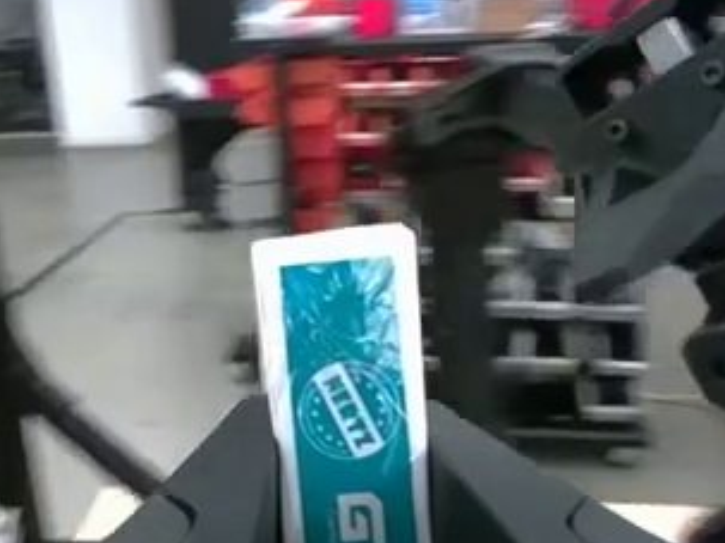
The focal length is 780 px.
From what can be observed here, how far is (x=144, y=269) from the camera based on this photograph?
383.1 cm

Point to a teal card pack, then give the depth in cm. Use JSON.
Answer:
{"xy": [345, 465], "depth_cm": 8.8}

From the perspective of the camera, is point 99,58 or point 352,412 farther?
point 99,58

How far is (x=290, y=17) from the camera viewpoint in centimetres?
237.3

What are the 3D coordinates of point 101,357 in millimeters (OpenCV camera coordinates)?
(-1013, 334, 2890)

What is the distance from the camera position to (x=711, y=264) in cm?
22.2

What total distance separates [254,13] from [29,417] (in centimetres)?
207.9

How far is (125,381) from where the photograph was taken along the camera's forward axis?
2.718 meters

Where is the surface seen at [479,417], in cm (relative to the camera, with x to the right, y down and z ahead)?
(8.4, 10.7, 57.6)

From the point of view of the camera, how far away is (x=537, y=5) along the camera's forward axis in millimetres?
2014

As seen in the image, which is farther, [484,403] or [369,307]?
[484,403]

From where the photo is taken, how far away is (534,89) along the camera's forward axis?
0.432 m

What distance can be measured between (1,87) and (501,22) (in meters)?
4.453

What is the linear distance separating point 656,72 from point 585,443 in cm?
229.7

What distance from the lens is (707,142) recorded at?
0.568ft

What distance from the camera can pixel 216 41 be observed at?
4.493 m

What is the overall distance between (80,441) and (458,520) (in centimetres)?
55.3

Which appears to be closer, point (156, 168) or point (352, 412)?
point (352, 412)
